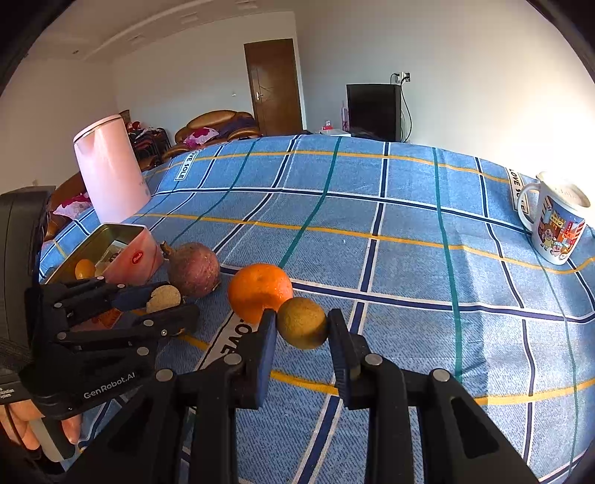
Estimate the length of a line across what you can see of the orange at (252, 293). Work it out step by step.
Physical size ≈ 4.6 cm
Endpoints: (231, 307), (285, 273)
Size in the image = sqrt((285 - 231)^2 + (307 - 273)^2) = 64 px
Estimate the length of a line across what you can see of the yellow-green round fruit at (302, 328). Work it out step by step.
Physical size ≈ 2.7 cm
Endpoints: (302, 297), (302, 349)
Size in the image = 349 - 297 = 52 px
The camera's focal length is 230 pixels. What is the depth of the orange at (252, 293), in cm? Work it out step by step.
Depth = focal length * physical size / size in the image = 230 * 4.6 / 64 = 16.5 cm
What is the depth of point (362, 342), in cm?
8.8
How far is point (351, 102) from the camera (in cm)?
165.4
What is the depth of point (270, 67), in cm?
305.1
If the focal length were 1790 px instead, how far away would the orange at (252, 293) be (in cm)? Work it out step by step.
Depth = focal length * physical size / size in the image = 1790 * 4.6 / 64 = 128.7 cm
